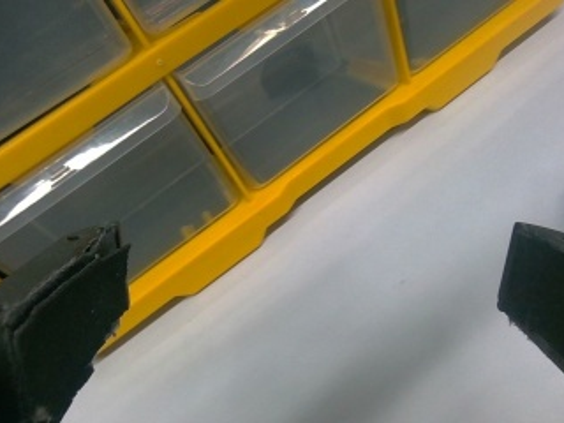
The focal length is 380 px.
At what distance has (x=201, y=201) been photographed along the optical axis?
210mm

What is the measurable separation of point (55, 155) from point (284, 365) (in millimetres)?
136

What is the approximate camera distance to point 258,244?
0.226 metres

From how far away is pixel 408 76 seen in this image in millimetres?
231

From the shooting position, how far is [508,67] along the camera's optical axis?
0.245m

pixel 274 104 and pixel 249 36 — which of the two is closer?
pixel 249 36

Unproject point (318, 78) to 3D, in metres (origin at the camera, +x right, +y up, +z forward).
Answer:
(0.019, 0.072, 0.206)

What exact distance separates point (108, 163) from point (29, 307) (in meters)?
0.118

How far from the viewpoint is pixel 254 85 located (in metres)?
0.190

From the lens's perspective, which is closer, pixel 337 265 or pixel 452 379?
pixel 452 379

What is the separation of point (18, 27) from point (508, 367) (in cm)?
21.8

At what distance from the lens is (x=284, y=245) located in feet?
0.726

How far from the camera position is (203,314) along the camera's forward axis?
0.212 metres

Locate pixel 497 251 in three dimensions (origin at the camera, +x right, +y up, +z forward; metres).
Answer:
(0.094, -0.017, 0.167)

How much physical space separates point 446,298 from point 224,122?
0.132m

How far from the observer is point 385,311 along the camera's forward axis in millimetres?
170

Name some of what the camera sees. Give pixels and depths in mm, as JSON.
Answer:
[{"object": "yellow organiser", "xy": [275, 212], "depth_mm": 222}]

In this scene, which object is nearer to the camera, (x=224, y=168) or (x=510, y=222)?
(x=510, y=222)
